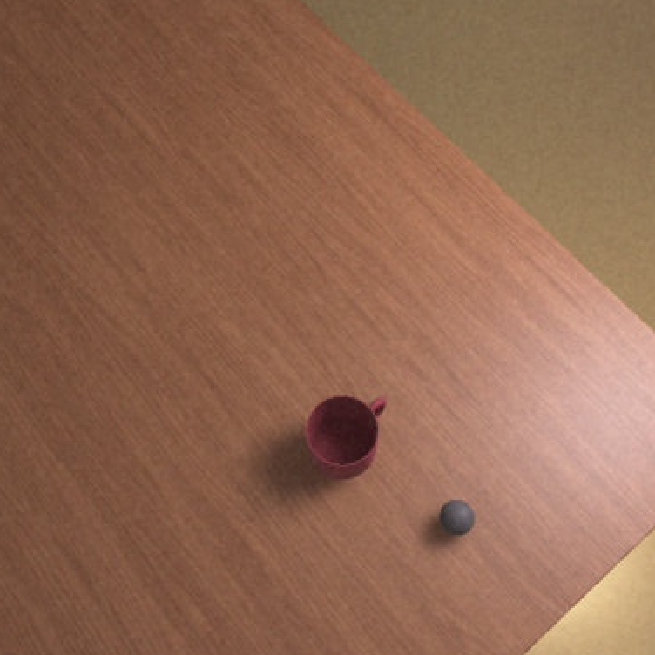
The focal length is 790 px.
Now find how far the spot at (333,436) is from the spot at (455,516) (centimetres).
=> 18.7
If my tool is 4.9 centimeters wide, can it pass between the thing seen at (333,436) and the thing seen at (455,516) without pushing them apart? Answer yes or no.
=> yes
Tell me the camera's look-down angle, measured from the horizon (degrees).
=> 66
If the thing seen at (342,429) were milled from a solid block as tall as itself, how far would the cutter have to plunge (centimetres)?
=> 7.5
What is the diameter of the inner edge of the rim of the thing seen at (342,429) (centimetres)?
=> 8.5
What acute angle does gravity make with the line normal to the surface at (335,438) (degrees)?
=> 0
